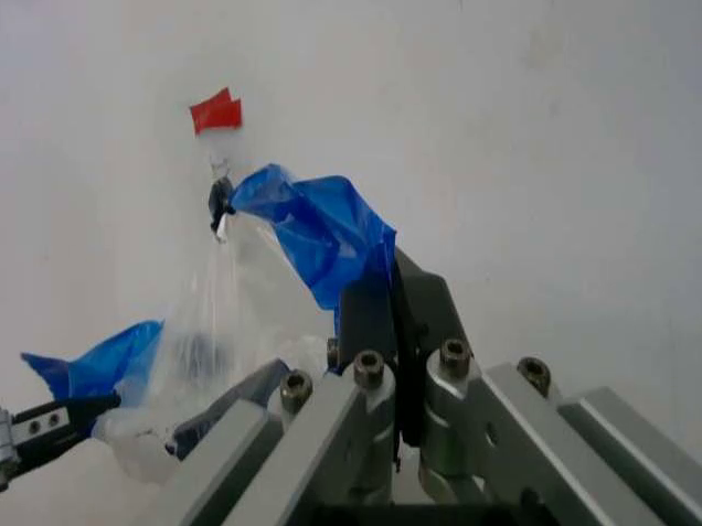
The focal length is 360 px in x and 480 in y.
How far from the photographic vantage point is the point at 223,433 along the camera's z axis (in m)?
0.074

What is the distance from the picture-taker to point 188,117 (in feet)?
1.440

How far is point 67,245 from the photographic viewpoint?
0.497m

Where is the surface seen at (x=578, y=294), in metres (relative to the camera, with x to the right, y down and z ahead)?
(0.256, 0.027, 0.403)

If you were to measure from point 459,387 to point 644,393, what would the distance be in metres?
0.454

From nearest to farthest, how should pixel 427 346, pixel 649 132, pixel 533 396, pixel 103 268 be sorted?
pixel 533 396, pixel 427 346, pixel 649 132, pixel 103 268

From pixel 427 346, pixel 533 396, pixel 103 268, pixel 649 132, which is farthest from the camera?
pixel 103 268

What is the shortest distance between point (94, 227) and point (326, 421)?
54.2 cm

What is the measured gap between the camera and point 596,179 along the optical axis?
15.01 inches

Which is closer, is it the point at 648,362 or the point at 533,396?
the point at 533,396

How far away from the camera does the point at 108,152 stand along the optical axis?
46.3 centimetres

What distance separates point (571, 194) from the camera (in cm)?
38.8

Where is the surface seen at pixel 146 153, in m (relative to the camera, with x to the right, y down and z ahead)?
(-0.262, -0.105, 0.455)

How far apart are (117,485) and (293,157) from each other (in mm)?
488

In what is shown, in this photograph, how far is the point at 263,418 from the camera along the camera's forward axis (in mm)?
77

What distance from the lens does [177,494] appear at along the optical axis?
63mm

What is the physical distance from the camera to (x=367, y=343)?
0.101 metres

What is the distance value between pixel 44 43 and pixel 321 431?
0.598 metres

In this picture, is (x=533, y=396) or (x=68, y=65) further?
(x=68, y=65)

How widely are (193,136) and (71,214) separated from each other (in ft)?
0.683

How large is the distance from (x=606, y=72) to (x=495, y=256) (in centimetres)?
17.5

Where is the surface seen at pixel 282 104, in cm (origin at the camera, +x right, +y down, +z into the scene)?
(-8.1, -13.9, 41.9)

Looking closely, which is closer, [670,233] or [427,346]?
[427,346]
